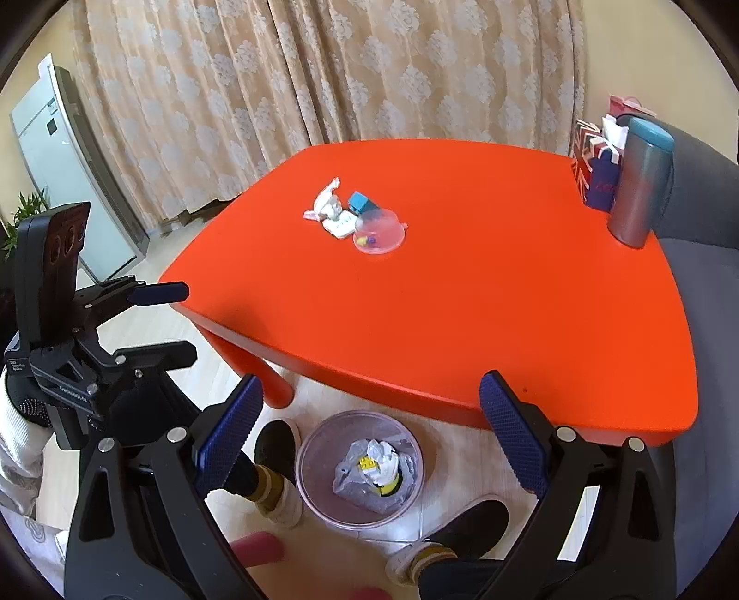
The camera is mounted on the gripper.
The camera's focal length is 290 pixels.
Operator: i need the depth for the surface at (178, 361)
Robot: Roughly 13.6cm.
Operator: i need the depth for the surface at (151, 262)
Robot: Roughly 153.5cm.
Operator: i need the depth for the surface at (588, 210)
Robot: Roughly 30.0cm.
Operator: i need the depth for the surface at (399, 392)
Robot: Roughly 20.5cm.
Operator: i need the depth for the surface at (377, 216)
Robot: Roughly 30.3cm.
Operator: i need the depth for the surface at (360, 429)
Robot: Roughly 52.3cm.
